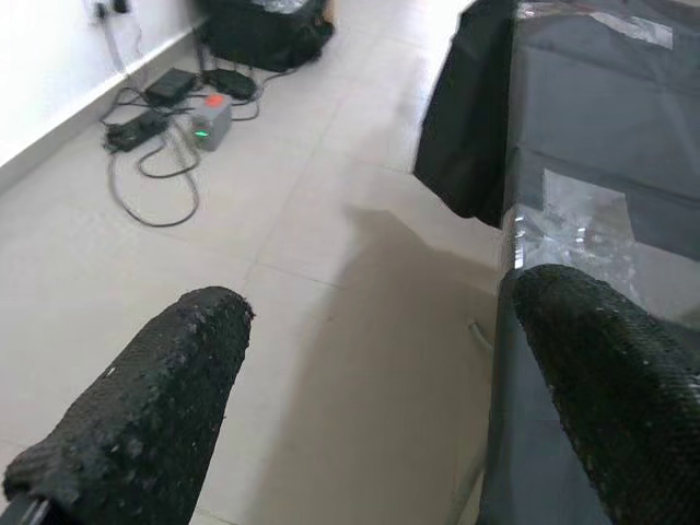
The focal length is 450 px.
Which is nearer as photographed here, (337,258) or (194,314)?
(194,314)

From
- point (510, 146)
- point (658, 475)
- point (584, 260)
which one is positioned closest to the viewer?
point (658, 475)

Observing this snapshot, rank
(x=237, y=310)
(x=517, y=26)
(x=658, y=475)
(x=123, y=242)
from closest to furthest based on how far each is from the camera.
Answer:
(x=658, y=475), (x=237, y=310), (x=517, y=26), (x=123, y=242)

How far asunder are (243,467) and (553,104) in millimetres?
745

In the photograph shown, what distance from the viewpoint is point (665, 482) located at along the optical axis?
0.06 m

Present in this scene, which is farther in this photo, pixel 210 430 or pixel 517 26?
pixel 517 26

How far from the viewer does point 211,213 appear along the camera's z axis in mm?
1163

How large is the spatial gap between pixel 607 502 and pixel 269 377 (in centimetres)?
87.3

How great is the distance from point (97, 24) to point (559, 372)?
1549mm

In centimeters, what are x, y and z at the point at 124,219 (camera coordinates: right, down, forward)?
(-55.7, -10.0, 110.0)

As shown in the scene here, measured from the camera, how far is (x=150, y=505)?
62 mm

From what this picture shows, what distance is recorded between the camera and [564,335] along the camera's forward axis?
8.1cm

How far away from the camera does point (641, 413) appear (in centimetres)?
6.4

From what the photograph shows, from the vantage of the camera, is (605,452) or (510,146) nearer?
(605,452)

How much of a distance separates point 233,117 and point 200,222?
1.574 ft

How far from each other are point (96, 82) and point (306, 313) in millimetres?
965

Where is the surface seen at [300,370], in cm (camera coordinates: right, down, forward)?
(-10.4, 22.9, 92.6)

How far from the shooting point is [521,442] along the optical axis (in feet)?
0.68

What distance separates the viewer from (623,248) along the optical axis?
31.5 cm

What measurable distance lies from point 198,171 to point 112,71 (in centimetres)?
45.9

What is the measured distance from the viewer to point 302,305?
1033mm

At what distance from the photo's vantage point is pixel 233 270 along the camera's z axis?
105.5 centimetres

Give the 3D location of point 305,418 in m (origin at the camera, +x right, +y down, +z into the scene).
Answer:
(-0.087, 0.309, 0.868)
